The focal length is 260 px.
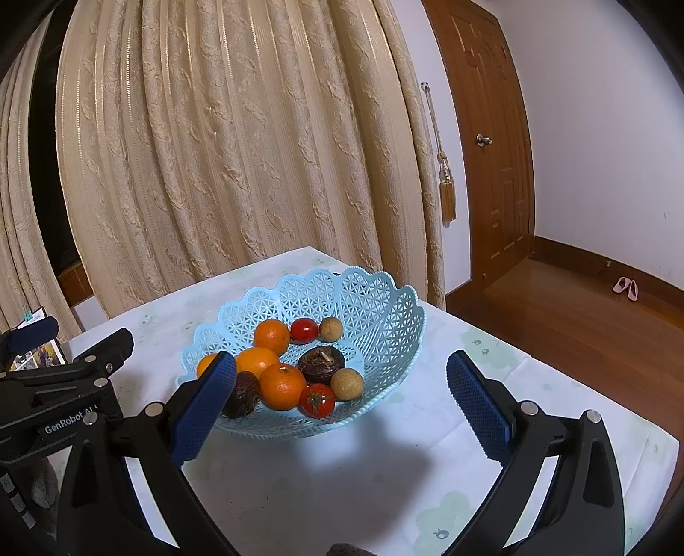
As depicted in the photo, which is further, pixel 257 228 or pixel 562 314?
pixel 562 314

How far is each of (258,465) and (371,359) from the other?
133mm

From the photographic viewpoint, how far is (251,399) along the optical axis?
167 millimetres

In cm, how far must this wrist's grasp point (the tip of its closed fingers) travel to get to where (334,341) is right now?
13.5

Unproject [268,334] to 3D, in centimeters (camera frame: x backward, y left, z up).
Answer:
(-24.5, 6.8, -5.2)

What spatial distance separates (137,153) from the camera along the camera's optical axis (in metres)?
0.515

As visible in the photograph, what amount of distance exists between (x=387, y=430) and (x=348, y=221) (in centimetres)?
75.1

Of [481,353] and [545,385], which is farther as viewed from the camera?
[481,353]

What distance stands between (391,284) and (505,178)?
66.85 inches

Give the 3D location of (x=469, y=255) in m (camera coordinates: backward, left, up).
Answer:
(-1.376, -0.748, 0.140)

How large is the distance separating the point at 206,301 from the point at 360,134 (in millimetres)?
708

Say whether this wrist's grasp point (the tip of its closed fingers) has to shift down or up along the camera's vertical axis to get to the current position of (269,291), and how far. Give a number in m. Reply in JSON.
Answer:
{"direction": "up", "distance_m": 0.024}

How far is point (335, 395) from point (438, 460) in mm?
88

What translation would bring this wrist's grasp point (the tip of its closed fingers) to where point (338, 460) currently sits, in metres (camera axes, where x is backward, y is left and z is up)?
(-0.018, 0.001, -0.085)

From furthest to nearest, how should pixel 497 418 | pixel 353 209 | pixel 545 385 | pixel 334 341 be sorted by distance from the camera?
pixel 353 209 → pixel 334 341 → pixel 545 385 → pixel 497 418

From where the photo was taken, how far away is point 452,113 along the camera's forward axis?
103.6 cm

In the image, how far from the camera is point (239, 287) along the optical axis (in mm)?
455

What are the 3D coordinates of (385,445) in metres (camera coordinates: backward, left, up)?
(-0.152, -0.032, -0.112)

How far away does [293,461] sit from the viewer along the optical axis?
15.1cm

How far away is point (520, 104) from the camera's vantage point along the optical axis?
1.330m

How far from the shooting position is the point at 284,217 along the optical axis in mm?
800

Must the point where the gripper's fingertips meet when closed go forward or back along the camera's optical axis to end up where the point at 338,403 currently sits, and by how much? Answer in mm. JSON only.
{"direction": "forward", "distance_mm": 55}

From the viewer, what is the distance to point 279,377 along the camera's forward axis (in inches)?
7.36

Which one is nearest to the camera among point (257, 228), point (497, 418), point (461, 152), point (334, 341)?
point (497, 418)

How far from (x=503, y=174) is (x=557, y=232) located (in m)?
0.813

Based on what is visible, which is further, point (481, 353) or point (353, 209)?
point (353, 209)

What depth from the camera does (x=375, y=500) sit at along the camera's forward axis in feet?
0.379
